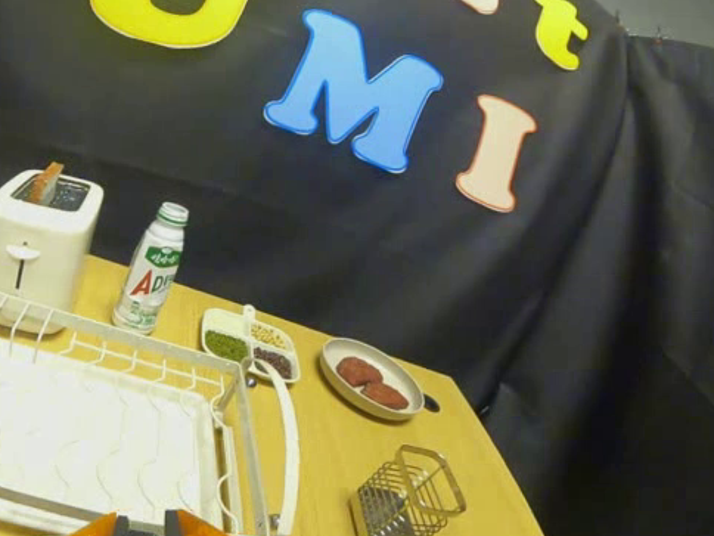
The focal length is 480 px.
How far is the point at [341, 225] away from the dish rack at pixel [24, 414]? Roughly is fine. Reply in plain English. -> distance from the point at [341, 225] to the dish rack at pixel [24, 414] is roughly 0.76 m
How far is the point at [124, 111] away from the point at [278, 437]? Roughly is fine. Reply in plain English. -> distance from the point at [124, 111] to the point at [278, 437] is roughly 0.68 m
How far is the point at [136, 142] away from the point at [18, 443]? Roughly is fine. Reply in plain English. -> distance from the point at [136, 142] to the point at [18, 443] is roughly 0.66 m
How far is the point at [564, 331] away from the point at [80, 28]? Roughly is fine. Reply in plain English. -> distance from the point at [564, 331] to the point at [80, 28] is roughly 1.27 m
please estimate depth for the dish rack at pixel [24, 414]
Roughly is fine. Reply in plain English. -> The distance from the camera to the dish rack at pixel [24, 414] is 0.33 m.
